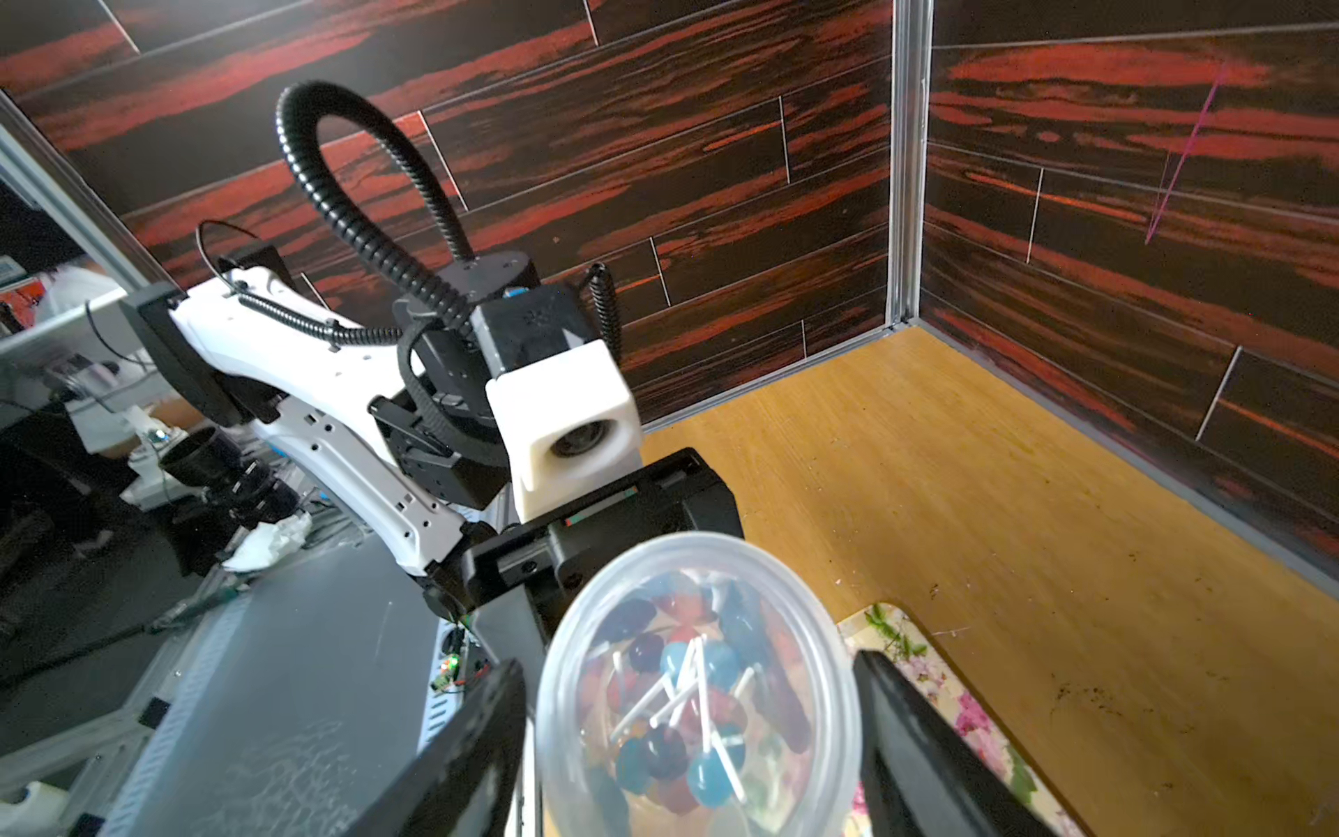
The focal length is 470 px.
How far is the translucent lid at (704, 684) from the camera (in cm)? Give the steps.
Physical size ≈ 5.4 cm
Edges: (540, 684), (854, 684)
Apparent size = 854 - 540 = 314 px
Depth = focal length × physical size / apparent size = 470 × 5.4 / 314 = 8.1 cm
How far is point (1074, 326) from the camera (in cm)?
56.1
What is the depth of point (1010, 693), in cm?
39.8
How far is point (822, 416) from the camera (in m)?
0.712
